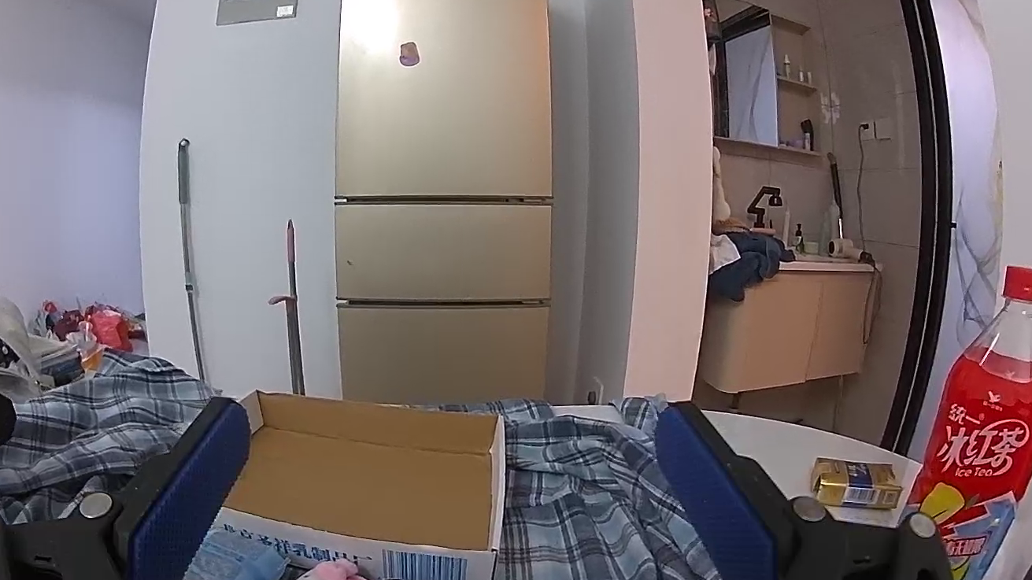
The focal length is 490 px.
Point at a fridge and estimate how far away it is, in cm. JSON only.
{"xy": [443, 97], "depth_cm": 109.6}
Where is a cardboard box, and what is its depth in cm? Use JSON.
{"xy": [391, 488], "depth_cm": 35.3}
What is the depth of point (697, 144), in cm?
118.9
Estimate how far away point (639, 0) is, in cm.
113.8
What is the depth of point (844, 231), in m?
1.539
